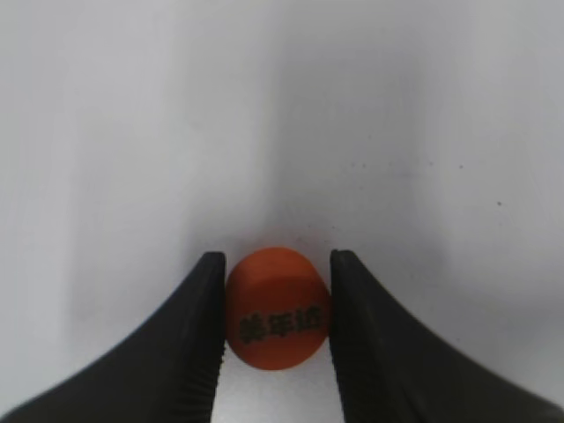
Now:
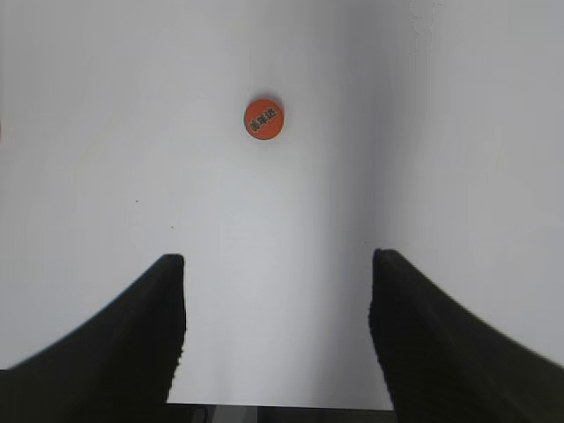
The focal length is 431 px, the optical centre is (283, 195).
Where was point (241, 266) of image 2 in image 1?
out of view
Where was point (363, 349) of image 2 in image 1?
out of view
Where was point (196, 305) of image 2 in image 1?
out of view
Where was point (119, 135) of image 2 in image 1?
out of view
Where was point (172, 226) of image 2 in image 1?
out of view
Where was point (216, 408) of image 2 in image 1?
out of view
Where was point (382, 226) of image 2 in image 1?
out of view
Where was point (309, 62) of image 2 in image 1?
[366, 144]
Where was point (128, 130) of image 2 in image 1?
out of view
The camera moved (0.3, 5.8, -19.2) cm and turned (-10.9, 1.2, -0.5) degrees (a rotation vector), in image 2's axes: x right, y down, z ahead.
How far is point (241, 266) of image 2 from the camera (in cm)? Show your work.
In image 1: out of view, so can't triangulate
Depth by eye ~ 34.3 cm
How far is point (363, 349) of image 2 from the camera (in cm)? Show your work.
In image 1: out of view, so can't triangulate
Depth by eye ~ 35.5 cm
